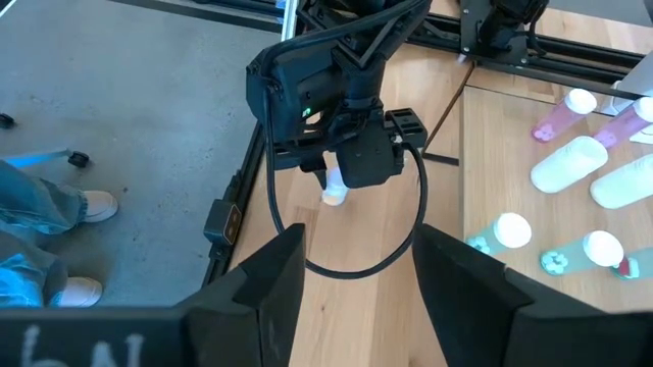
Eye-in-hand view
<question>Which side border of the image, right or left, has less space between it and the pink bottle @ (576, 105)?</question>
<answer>right</answer>
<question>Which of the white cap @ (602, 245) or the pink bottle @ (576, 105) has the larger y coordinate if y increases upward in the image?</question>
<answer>the pink bottle</answer>
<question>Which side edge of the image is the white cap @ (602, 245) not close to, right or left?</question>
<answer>left</answer>
